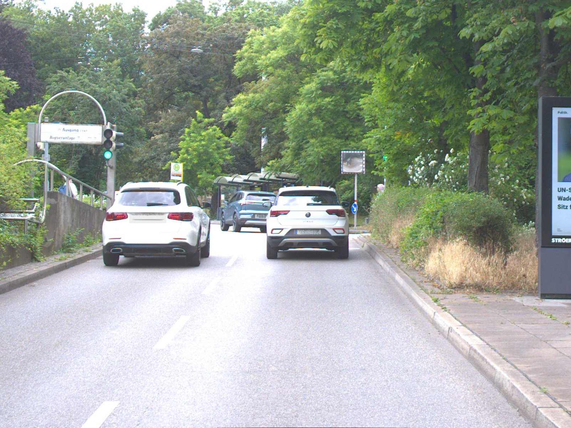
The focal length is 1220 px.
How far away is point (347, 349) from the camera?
1212 cm

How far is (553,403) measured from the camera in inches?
324

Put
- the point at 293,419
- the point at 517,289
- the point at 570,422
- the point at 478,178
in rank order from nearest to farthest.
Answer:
the point at 570,422, the point at 293,419, the point at 517,289, the point at 478,178

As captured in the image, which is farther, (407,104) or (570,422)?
(407,104)

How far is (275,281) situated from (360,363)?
373 inches

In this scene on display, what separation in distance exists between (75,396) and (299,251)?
16.8 metres

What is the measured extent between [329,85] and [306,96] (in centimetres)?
330

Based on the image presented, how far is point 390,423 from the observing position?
8202 mm

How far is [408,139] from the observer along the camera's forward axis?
3407 cm

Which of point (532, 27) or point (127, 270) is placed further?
point (127, 270)

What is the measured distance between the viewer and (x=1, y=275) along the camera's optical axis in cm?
1890

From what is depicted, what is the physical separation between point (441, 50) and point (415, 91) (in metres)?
9.01

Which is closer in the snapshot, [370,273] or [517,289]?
[517,289]

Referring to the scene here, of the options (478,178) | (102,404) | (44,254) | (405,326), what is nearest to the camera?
(102,404)

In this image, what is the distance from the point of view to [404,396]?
30.4 feet

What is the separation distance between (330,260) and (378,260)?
1.09 meters

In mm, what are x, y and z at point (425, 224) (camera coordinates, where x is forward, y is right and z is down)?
(22683, 2608, 194)

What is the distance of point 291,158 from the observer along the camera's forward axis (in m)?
65.5

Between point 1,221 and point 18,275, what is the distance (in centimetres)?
187

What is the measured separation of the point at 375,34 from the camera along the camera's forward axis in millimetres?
27053

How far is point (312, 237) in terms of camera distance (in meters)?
25.0

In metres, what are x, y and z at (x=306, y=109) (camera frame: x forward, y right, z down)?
(61.43, 1.02, -5.22)

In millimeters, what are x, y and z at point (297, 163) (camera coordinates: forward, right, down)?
(61784, 623, -2535)
